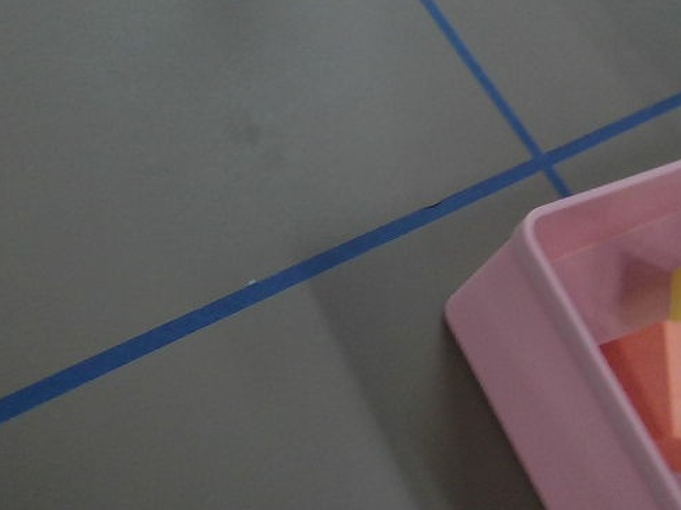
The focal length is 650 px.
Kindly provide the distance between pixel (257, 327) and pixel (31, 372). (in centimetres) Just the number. 10.7
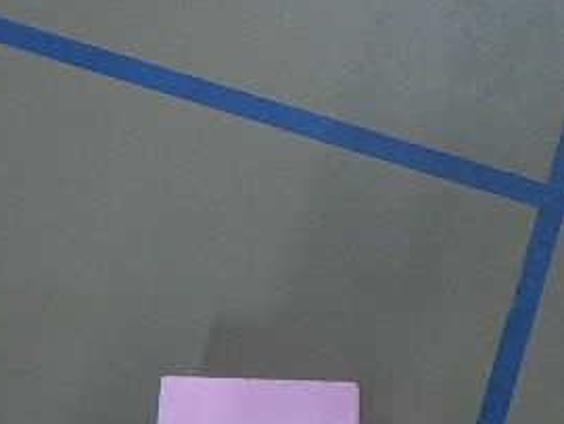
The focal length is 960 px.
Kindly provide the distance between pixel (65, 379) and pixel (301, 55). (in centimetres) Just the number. 15.3
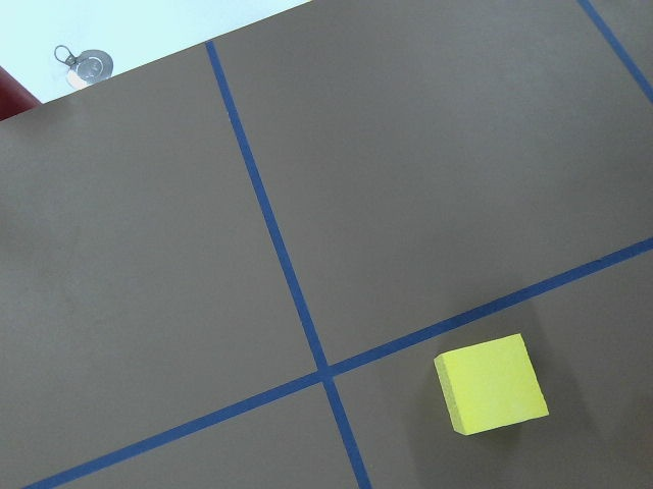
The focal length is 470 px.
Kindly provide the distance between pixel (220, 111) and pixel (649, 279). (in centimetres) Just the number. 45.1
